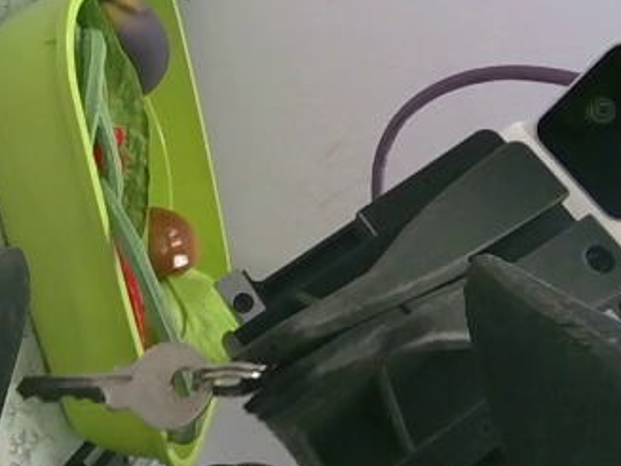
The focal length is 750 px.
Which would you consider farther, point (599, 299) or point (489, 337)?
point (599, 299)

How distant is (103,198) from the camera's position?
42.3 centimetres

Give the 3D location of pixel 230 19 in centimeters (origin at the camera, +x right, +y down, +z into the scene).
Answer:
(-8.1, -21.5, 73.8)

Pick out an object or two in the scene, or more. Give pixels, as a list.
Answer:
- small ring (202, 381)

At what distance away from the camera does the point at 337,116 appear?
2.451 ft

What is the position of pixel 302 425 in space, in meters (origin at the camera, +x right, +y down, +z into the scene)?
(-0.002, 0.037, 0.149)

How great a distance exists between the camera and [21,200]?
43.7 cm

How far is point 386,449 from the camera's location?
18.9 cm

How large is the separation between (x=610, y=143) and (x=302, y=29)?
545 mm

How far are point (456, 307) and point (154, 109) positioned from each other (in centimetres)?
55.0

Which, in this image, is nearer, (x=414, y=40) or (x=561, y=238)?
(x=561, y=238)

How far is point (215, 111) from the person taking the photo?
2.475 feet

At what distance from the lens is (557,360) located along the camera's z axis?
0.110 metres

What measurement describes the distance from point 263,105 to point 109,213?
0.349m

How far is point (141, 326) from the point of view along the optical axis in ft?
1.518

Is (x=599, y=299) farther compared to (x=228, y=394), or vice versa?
(x=599, y=299)

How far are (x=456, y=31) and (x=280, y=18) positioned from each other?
0.173 m

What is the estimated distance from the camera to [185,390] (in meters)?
0.126
